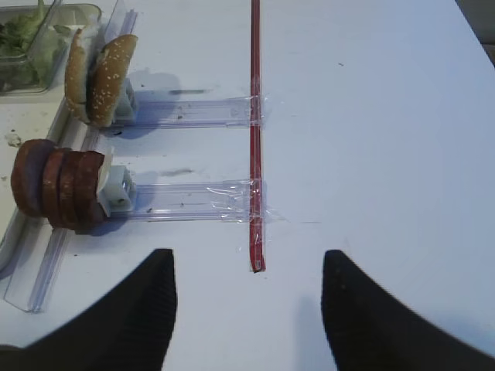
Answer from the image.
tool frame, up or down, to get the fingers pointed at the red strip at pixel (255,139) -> The gripper should go down.
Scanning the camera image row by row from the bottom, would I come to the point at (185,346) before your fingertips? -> Yes.
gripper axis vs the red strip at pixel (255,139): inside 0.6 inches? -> No.
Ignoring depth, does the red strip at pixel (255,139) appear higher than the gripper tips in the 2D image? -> Yes.
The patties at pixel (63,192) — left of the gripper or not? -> Yes.
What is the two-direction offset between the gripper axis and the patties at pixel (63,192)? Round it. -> Go 0.13 meters to the left and 0.04 meters down.
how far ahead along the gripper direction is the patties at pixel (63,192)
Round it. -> Something like 0.15 meters.
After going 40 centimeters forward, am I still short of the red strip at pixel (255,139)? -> No.
